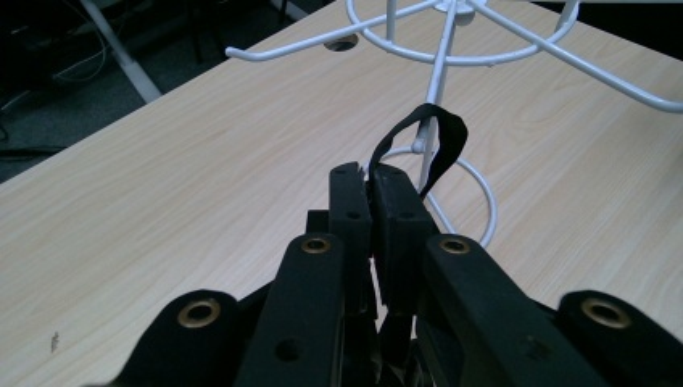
The spot at pixel (x=197, y=60) is how far from the spot at pixel (x=355, y=99)? (in cm) Round it. Spell it out. -> One hundred thirty-two centimetres.
If you measured from the camera, would the spot at pixel (x=559, y=166) or the spot at pixel (x=355, y=99) be closer? -> The spot at pixel (x=559, y=166).
What's the straight distance from the spot at pixel (x=165, y=282) over to the spot at pixel (x=477, y=260)? (in cm) Round it. Spell it out. -> Thirty-one centimetres.
